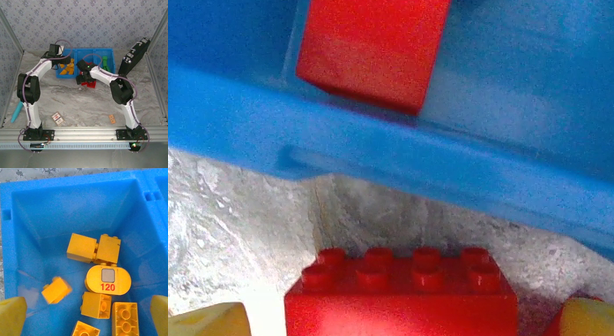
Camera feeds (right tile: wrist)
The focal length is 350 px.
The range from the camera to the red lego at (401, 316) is 9.4 cm.
